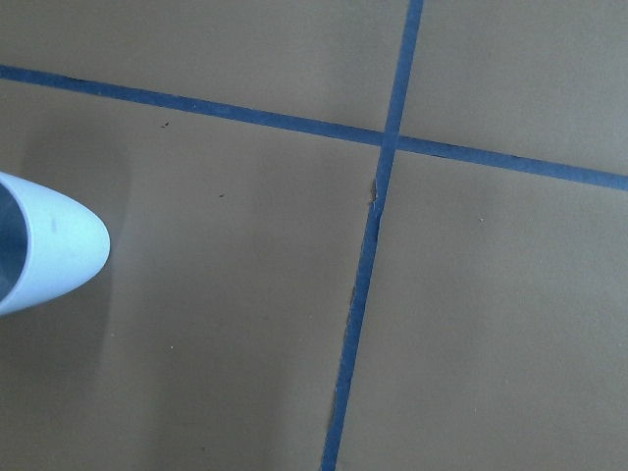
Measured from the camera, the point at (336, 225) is 12.4in away.
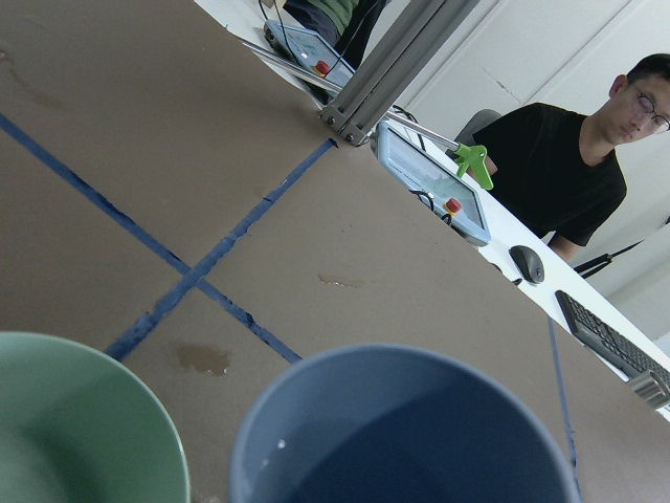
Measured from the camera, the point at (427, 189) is 37.4in away.
